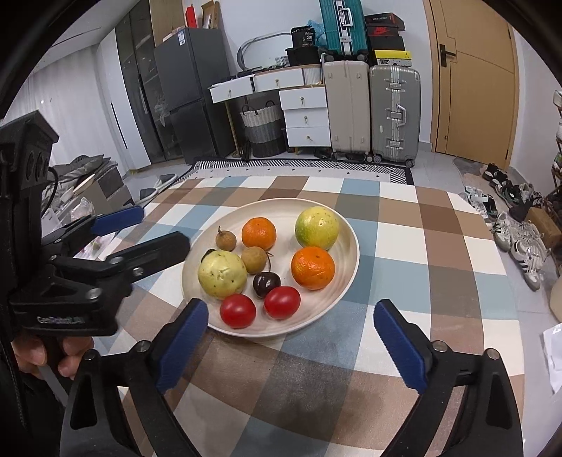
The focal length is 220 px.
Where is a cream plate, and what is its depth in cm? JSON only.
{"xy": [281, 211], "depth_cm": 34.0}
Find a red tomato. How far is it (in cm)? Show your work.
Position in the image: (281, 303)
Endpoints: (269, 315), (295, 288)
Size in pixels = √((295 - 269)² + (315 - 288)²) = 37 px
True size ≈ 3.7 cm
Distance from the camera = focal length · true size / size in pixels = 220 · 3.7 / 37 = 22.0 cm
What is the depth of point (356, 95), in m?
1.342
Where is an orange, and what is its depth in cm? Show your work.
Position in the image: (313, 267)
Endpoints: (292, 257), (333, 278)
Size in pixels = √((333 - 292)² + (278 - 257)²) = 46 px
True size ≈ 4.7 cm
Distance from the camera = focal length · true size / size in pixels = 220 · 4.7 / 46 = 22.5 cm
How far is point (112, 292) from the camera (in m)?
0.066
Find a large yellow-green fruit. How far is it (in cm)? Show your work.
Position in the image: (317, 227)
Endpoints: (295, 224), (339, 230)
Size in pixels = √((339 - 295)² + (230 - 224)²) = 44 px
True size ≈ 5.3 cm
Distance from the camera = focal length · true size / size in pixels = 220 · 5.3 / 44 = 26.5 cm
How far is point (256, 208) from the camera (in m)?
0.340
